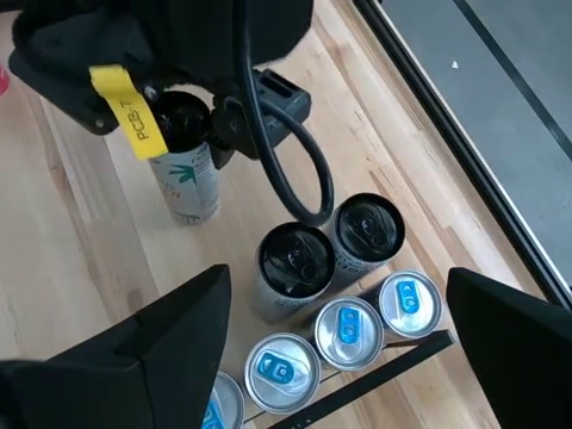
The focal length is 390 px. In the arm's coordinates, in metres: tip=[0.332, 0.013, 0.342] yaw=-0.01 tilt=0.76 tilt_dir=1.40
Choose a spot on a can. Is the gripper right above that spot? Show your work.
Can: at (283, 370)
Spot straight below the gripper: (290, 335)
Gap right in the image ≈ -0.005 m
Gap up in the image ≈ -0.023 m
Image right, in the arm's axes = (cos(yaw), sin(yaw)) = (cos(-0.01), sin(-0.01)) = (1.000, -0.010)
Image up, in the arm's axes = (-sin(yaw), cos(yaw)) = (0.010, 1.000)
Move = gap right * image right + gap up * image up = -0.005 * (1.000, -0.010) + (-0.023) * (0.010, 1.000) = (-0.005, -0.023) m
Goal = tip + move = (0.332, 0.013) + (-0.005, -0.023) = (0.327, -0.010) m
Distance to move = sqrt((-0.005)^2 + (-0.023)^2) = 0.024 m
Lined up (within 0.02 m)? 0.024 >= 0.02, so no
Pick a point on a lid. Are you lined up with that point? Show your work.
Lid: at (370, 219)
Spot straight below the gripper: (290, 335)
Gap right in the image ≈ 0.056 m
Gap up in the image ≈ 0.083 m
Image right, in the arm's axes = (cos(yaw), sin(yaw)) = (cos(-0.01), sin(-0.01)) = (1.000, -0.010)
Image up, in the arm's axes = (-sin(yaw), cos(yaw)) = (0.010, 1.000)
Move = gap right * image right + gap up * image up = 0.056 * (1.000, -0.010) + 0.083 * (0.010, 1.000) = (0.057, 0.082) m
Goal = tip + move = (0.332, 0.013) + (0.057, 0.082) = (0.389, 0.095) m
Distance to move = sqrt(0.057^2 + 0.082^2) = 0.100 m
Lined up (within 0.02 m)? 0.100 >= 0.02, so no
